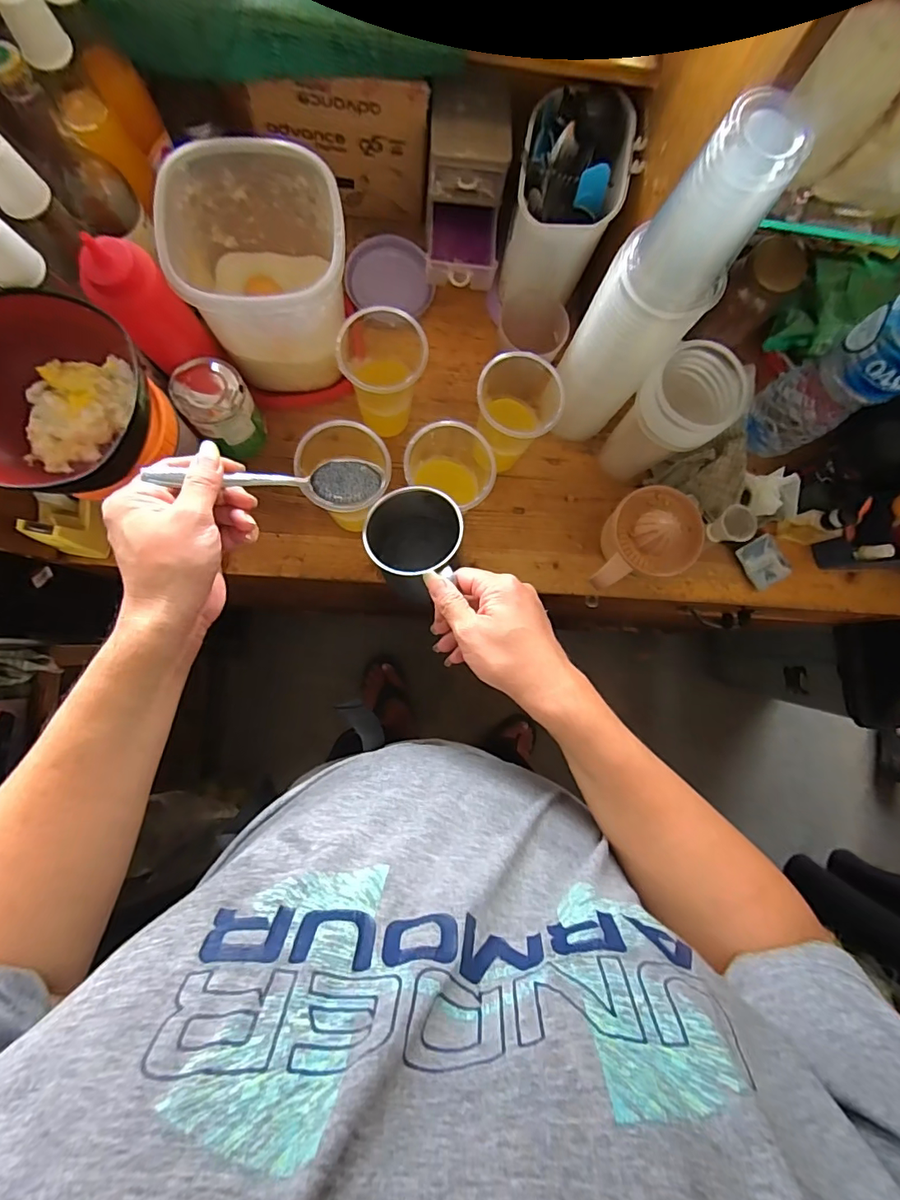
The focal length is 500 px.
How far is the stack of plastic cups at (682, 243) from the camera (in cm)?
46.6
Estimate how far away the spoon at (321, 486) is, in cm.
38.7
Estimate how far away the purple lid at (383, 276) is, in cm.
66.4
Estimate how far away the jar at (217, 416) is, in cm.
56.8
